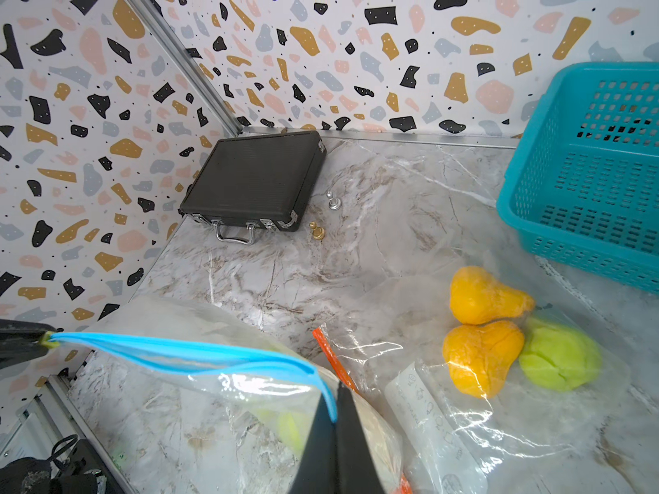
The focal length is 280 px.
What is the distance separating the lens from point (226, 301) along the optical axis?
21.32 inches

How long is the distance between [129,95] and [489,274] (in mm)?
801

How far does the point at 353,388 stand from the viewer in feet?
1.245

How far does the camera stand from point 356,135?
24.66 inches

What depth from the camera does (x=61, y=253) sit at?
605 mm

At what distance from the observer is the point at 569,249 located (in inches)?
12.48

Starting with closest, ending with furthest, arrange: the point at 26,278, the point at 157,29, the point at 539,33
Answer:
the point at 539,33
the point at 26,278
the point at 157,29

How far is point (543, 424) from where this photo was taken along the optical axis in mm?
297

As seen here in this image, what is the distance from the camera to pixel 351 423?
2.98 inches

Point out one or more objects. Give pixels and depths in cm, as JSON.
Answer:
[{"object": "green fruit", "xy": [558, 359], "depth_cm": 26.8}]

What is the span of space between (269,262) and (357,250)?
0.585ft

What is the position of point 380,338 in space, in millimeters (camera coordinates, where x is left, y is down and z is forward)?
(-75, 124, 402)

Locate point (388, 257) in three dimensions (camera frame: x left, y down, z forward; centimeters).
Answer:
(-9.8, 1.6, 45.7)

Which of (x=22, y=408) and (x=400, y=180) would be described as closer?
(x=400, y=180)

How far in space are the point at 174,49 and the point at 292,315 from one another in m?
0.666

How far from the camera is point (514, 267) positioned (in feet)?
1.240

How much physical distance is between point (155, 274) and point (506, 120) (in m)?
0.783

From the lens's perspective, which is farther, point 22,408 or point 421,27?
point 22,408
